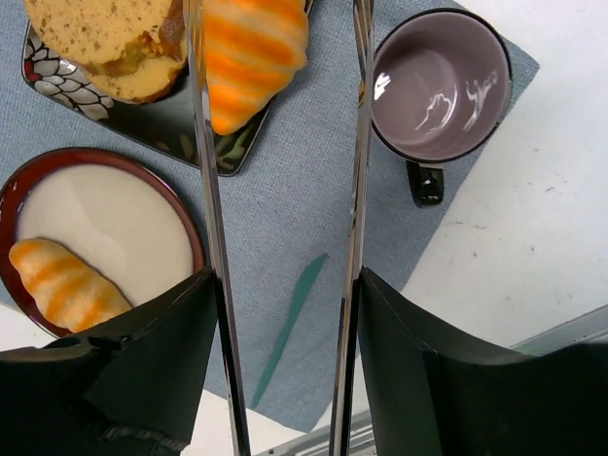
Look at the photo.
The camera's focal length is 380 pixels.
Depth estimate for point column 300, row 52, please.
Point column 300, row 52 sits about 10 in away.
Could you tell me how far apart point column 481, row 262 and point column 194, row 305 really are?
About 12 in.
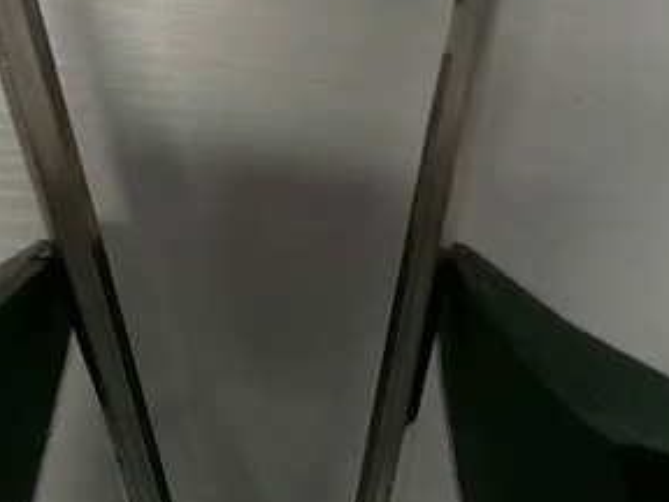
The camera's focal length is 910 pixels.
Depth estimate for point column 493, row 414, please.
Point column 493, row 414 sits about 4 in away.
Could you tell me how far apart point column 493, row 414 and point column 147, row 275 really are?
About 3 in.
